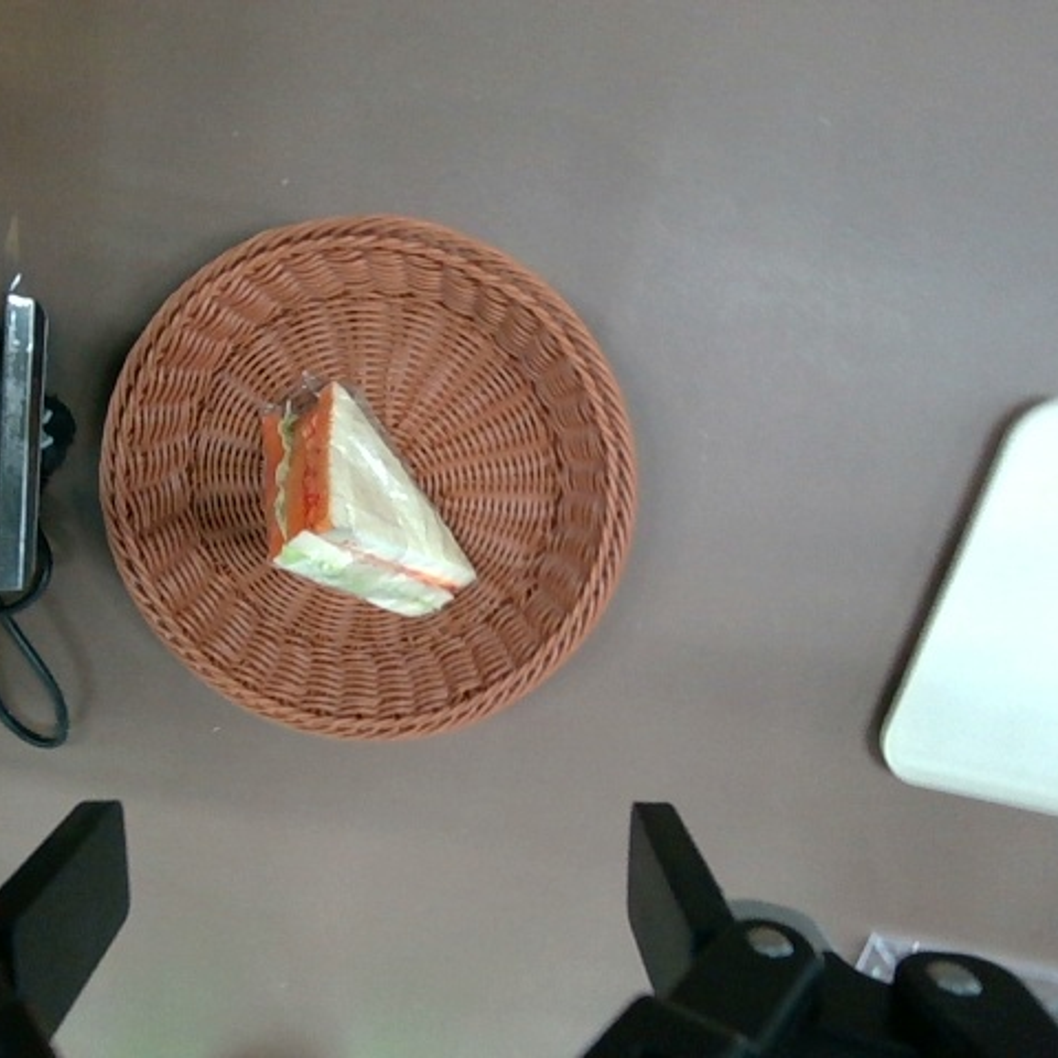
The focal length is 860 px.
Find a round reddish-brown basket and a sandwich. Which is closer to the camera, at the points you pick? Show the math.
Round reddish-brown basket: at (534, 397), depth ≈ 49.6 cm
Sandwich: at (362, 512), depth ≈ 41.4 cm
Comparison: 41.4 < 49.6
Closer: sandwich
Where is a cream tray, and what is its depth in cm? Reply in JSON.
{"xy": [1048, 620], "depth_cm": 55.4}
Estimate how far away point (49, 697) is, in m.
0.558
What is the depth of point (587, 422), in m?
0.468
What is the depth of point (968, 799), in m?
0.596
